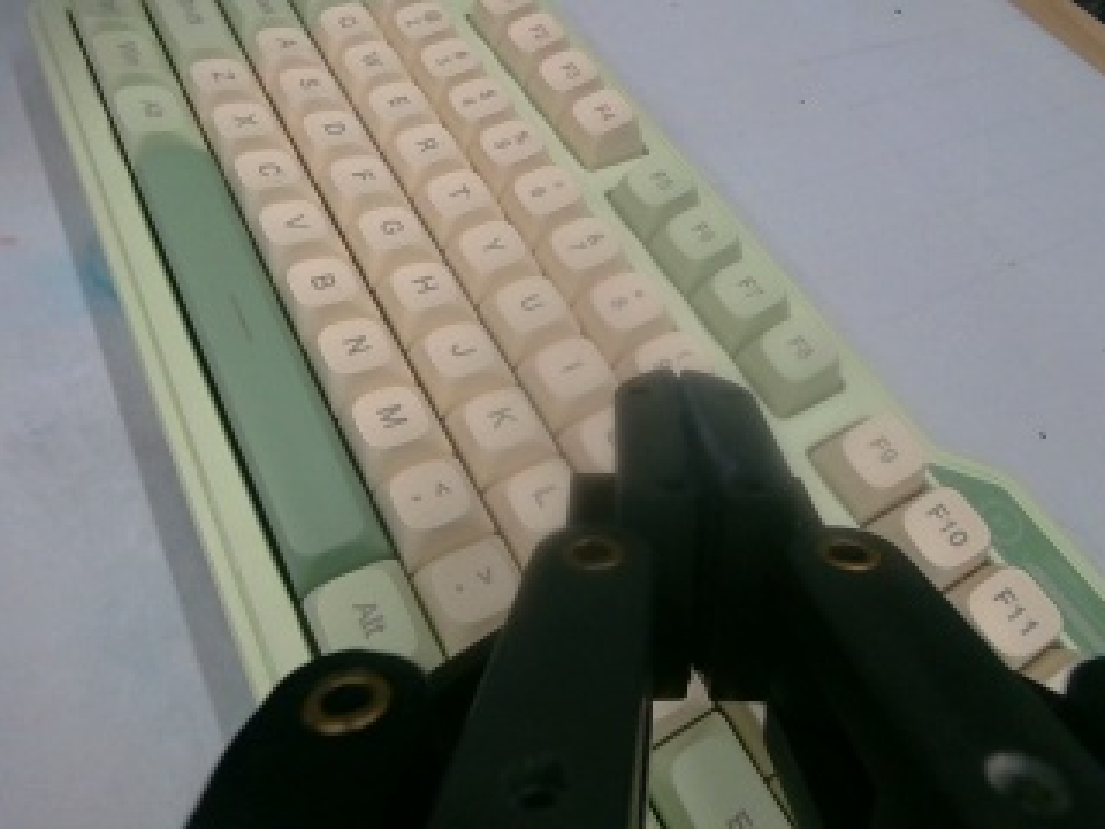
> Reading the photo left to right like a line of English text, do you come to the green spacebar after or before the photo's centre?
before
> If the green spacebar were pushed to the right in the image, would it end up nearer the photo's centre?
yes
